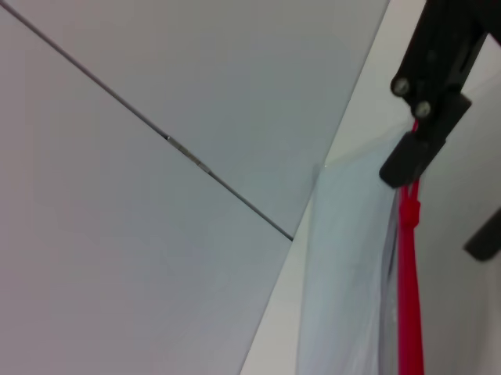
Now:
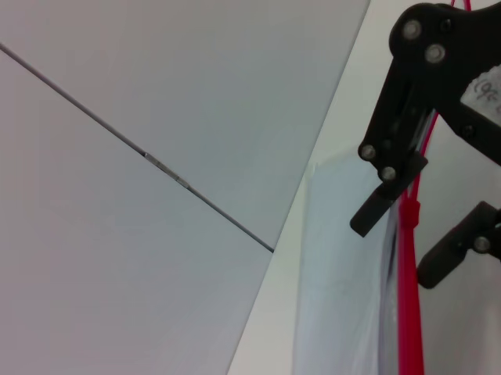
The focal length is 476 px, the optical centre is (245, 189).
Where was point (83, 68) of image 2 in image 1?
[108, 49]
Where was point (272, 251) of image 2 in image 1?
[292, 239]
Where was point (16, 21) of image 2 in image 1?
out of view
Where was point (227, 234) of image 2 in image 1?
[246, 221]
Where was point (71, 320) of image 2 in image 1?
[93, 300]
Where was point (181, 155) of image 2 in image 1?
[202, 140]
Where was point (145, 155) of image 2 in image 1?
[168, 138]
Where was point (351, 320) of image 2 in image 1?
[372, 308]
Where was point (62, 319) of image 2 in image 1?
[83, 299]
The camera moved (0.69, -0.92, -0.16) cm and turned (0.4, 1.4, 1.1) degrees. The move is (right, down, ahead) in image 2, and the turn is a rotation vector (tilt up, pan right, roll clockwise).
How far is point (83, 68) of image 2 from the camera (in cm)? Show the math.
Same point in image 1: (108, 49)
Lens distortion: small
Corrected for the turn = (108, 49) rotated by (-0.4, -1.4, -1.1) degrees = (93, 54)
Disparity in y = 54 - 68 = -14 px
Pixels from centre = 54 - 189 = -135 px
Depth = (focal length * move down - pixels from centre * move ahead) / disparity = (476 * (-0.92) - (-135) * (-0.16)) / (-14) = (-437.92 - 21.6) / (-14) = -459.52 / (-14) = 32.8 cm
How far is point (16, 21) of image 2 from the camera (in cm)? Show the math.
Same point in image 1: out of view, so can't triangulate
Depth by eye: about 29.2 cm
